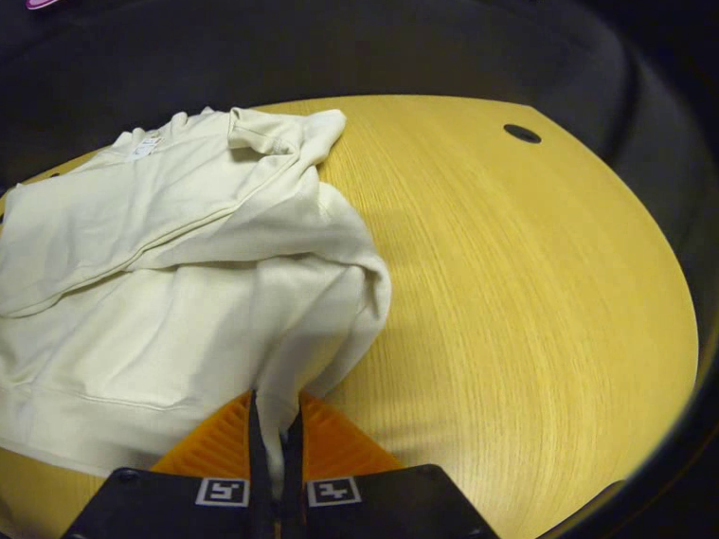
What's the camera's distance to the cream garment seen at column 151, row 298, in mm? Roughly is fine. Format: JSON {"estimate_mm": 172}
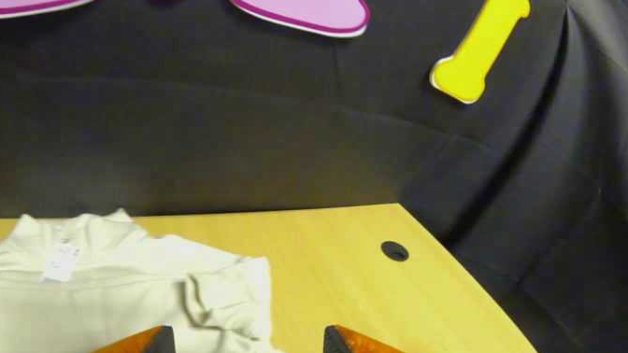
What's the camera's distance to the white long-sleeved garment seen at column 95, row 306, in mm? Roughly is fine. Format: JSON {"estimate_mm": 230}
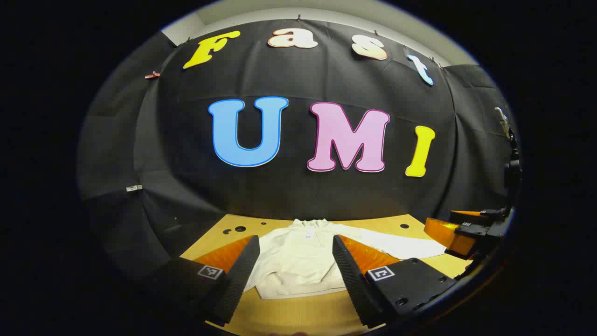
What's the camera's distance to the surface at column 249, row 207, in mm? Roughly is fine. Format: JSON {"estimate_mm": 703}
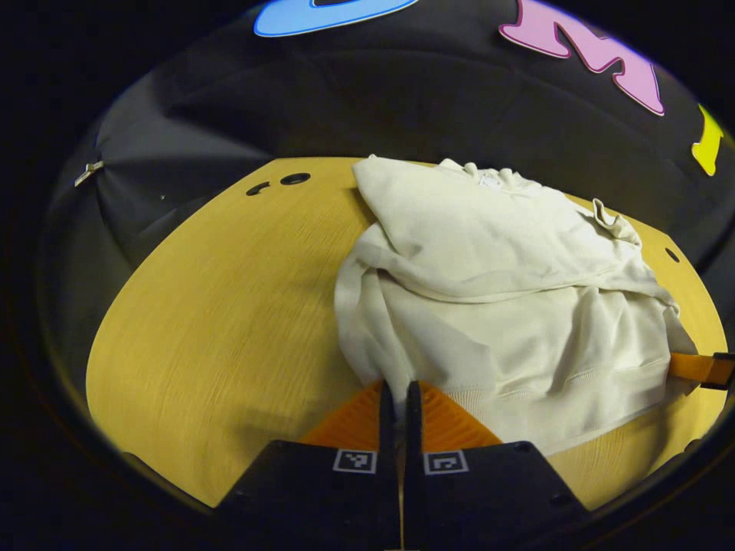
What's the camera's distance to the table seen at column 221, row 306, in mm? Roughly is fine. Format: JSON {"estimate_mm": 199}
